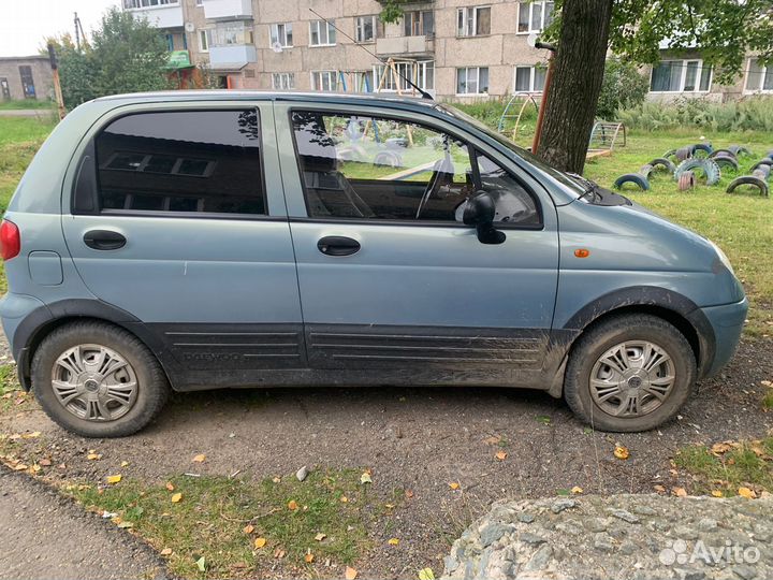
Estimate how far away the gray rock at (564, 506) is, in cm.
253.5
